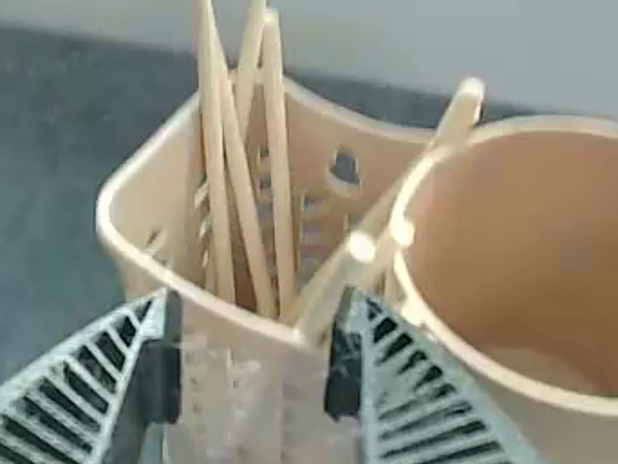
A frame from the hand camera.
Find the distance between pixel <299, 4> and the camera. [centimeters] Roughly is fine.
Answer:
44
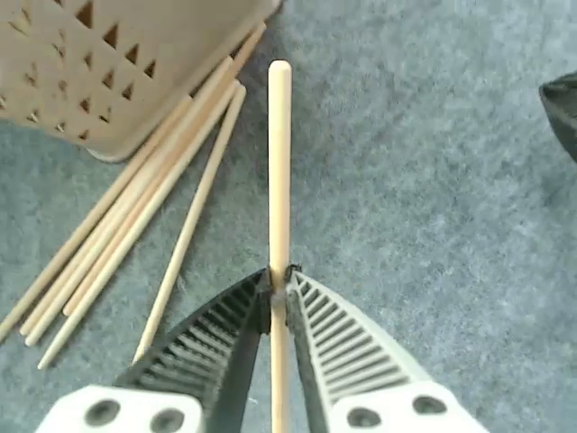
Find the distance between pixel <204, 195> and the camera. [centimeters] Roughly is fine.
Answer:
22
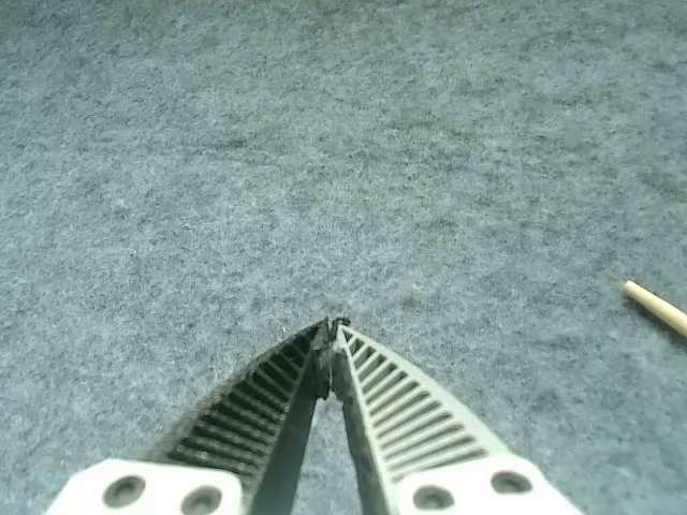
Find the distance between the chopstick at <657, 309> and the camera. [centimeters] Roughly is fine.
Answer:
15
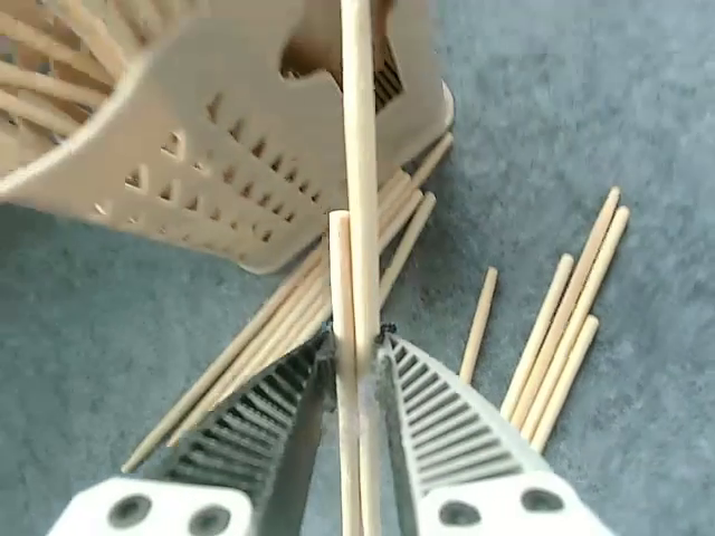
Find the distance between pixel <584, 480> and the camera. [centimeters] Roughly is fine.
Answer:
23
